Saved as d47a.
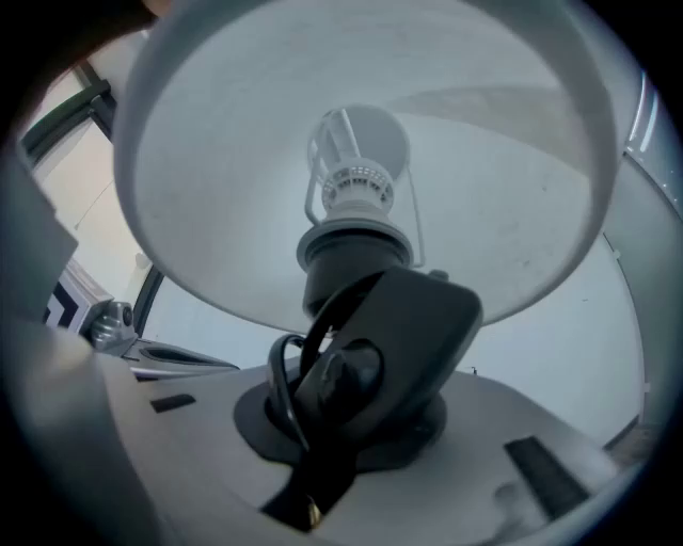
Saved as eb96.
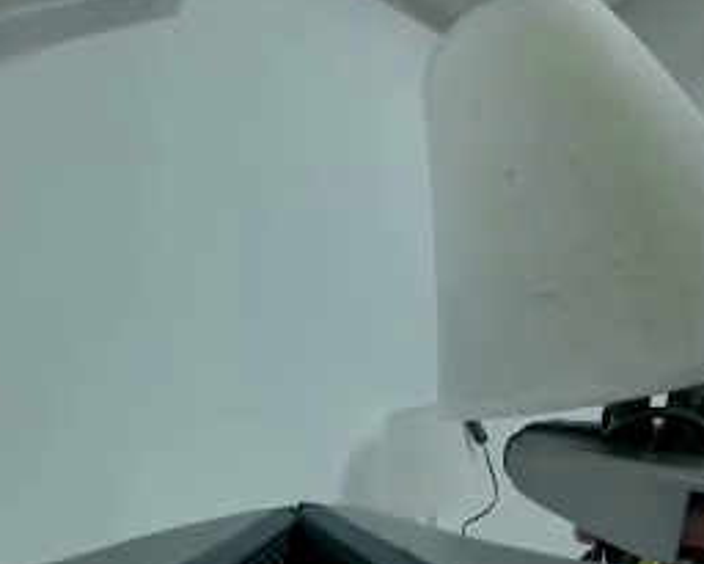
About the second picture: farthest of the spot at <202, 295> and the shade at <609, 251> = The spot at <202, 295>.
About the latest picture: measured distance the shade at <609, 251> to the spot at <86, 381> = 66.1 cm.
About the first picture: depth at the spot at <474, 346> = 83.7 cm.
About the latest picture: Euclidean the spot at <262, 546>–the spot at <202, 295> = 65.9 cm.
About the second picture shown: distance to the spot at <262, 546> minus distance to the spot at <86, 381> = -45.9 cm.
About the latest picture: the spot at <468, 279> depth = 14.7 cm.
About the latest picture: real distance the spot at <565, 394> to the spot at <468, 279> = 5.2 cm.
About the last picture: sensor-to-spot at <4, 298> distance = 49.8 cm.
